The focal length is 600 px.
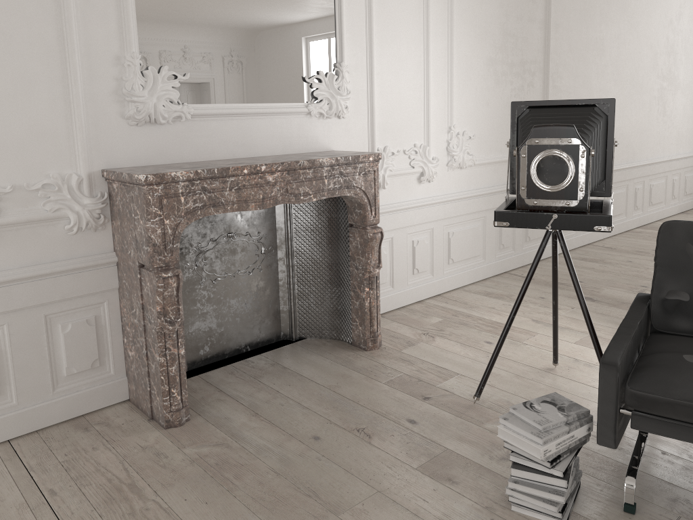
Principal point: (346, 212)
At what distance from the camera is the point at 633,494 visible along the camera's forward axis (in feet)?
7.21

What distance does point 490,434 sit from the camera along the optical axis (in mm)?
2771

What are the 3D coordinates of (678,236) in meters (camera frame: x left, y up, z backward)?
(-1.49, -0.11, -2.69)

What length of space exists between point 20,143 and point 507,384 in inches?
108

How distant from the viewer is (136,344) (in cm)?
302

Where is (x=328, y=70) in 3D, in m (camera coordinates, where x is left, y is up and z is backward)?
(0.12, 0.92, -3.91)

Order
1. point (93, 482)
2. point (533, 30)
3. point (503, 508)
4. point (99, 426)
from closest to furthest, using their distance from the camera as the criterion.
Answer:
1. point (503, 508)
2. point (93, 482)
3. point (99, 426)
4. point (533, 30)

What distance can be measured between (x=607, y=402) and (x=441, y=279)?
2.73 m

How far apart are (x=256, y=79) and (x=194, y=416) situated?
191cm

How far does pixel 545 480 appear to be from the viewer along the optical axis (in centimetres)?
214

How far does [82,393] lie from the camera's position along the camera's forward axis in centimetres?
303

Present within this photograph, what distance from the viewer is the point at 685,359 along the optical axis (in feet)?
7.50

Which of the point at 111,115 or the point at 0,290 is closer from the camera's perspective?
the point at 0,290

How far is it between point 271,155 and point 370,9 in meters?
1.26

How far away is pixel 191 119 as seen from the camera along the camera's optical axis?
3289 millimetres

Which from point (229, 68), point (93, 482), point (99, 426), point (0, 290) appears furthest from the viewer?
point (229, 68)

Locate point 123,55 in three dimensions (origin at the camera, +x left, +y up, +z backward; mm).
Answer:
(1122, 786, -3010)

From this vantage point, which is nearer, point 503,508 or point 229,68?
point 503,508

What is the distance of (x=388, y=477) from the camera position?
2.47 meters

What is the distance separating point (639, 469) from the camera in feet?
8.11

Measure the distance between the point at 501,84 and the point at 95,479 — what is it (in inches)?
167

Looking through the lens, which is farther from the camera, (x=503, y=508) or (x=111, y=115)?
(x=111, y=115)

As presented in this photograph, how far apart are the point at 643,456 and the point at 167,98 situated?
2830 millimetres
